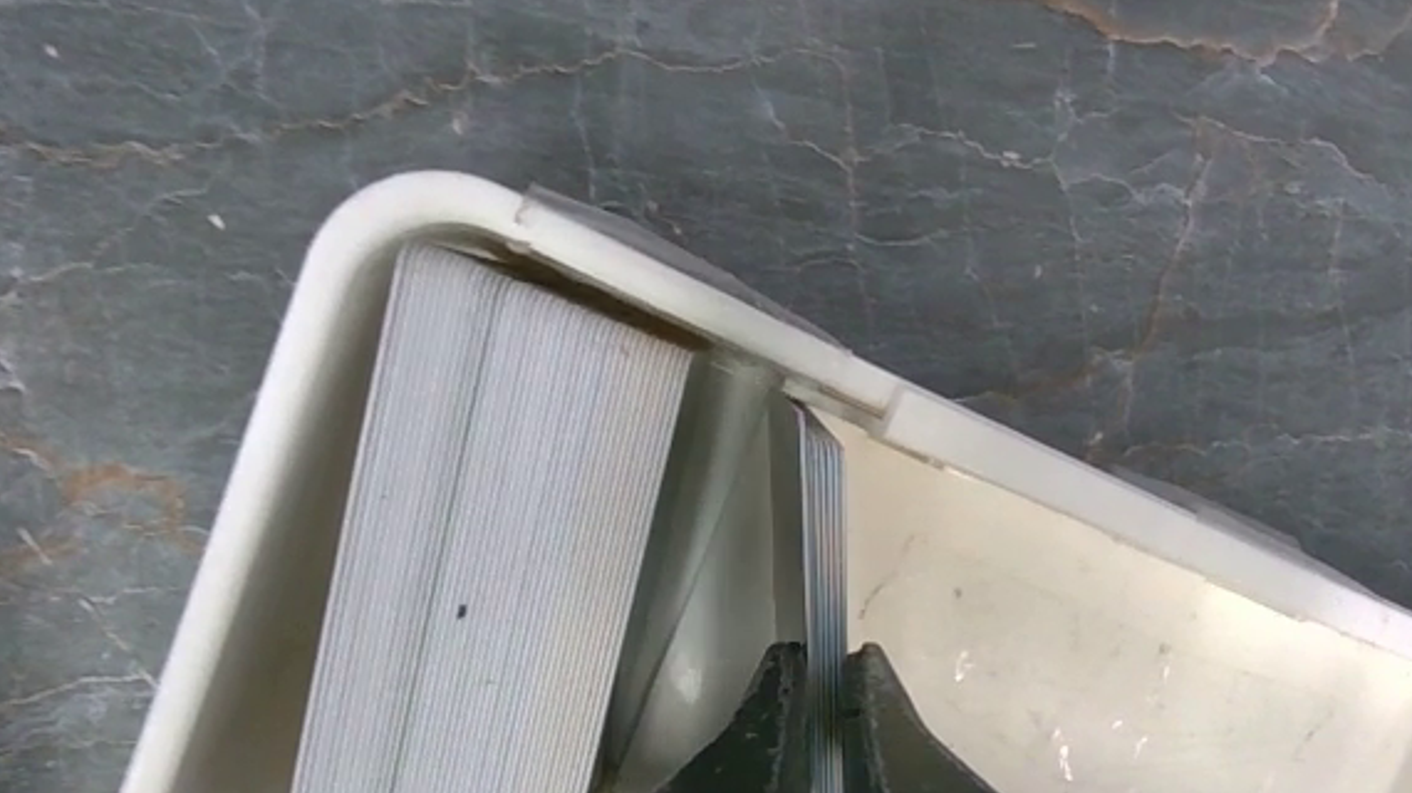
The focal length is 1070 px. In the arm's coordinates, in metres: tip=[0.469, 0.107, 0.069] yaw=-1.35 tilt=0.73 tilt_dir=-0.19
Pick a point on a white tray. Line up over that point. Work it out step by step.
White tray: pixel (1205, 707)
Going straight down, the gripper lands at: (742, 581)
Gap right in the image ≈ 0.108 m
Gap up in the image ≈ -0.042 m
Image right, in the arm's axes = (cos(yaw), sin(yaw)) = (cos(-1.35), sin(-1.35)) = (0.219, -0.976)
Image up, in the arm's axes = (-sin(yaw), cos(yaw)) = (0.976, 0.219)
Move = gap right * image right + gap up * image up = 0.108 * (0.219, -0.976) + (-0.042) * (0.976, 0.219) = (-0.017, -0.115) m
Goal = tip + move = (0.469, 0.107) + (-0.017, -0.115) = (0.452, -0.008) m
Length of the move = sqrt((-0.017)^2 + (-0.115)^2) = 0.116 m
Lined up before the move (within 0.02 m)? 0.116 >= 0.02, so no
